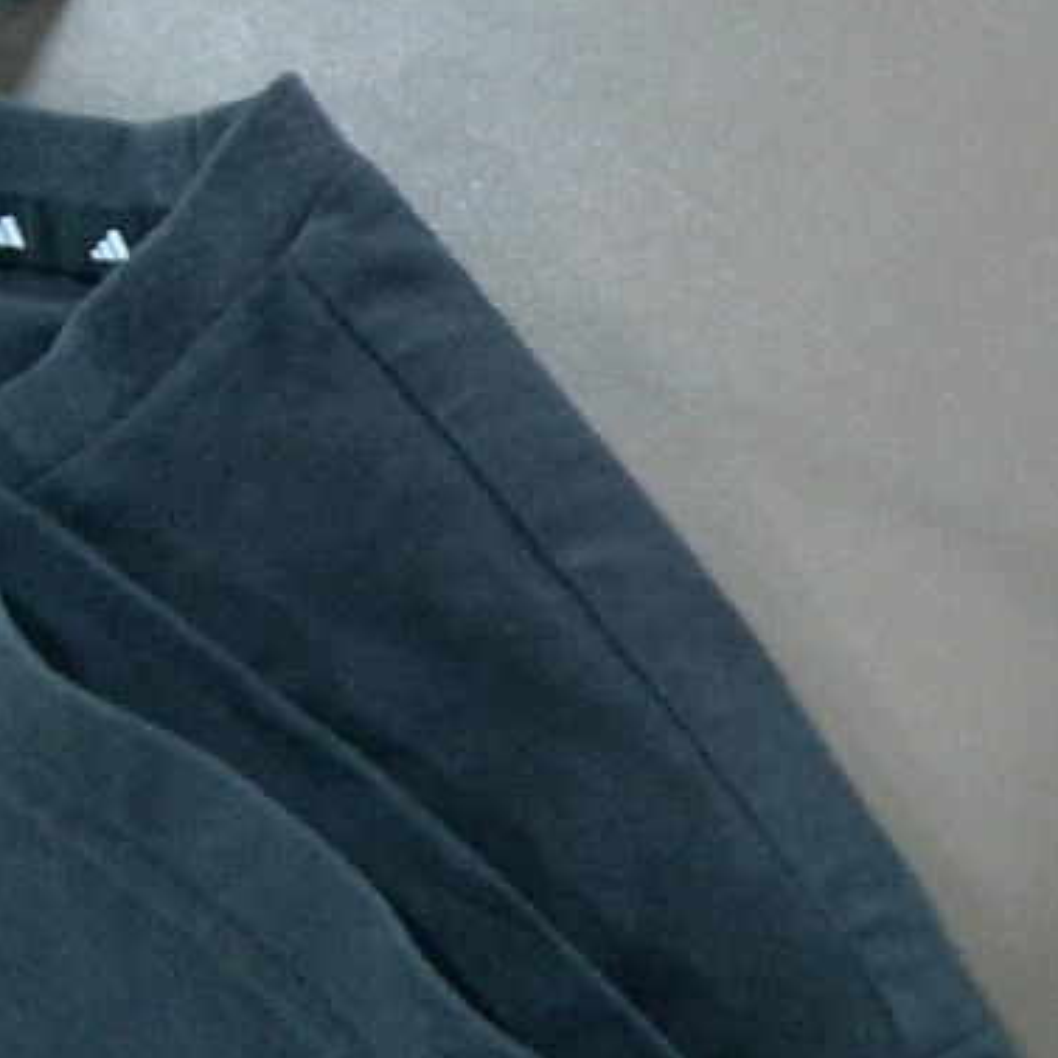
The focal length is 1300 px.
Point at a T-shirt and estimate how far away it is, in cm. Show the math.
Location: (183, 340)
Opposite edges: (260, 793), (603, 449)
Apparent size = √((603 - 260)² + (793 - 449)²) = 486 px
True size ≈ 6.2 cm
Distance from the camera = focal length × true size / apparent size = 1300 × 6.2 / 486 = 16.6 cm
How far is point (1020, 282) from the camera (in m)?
0.167
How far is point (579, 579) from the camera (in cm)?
16.0
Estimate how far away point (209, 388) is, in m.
0.170
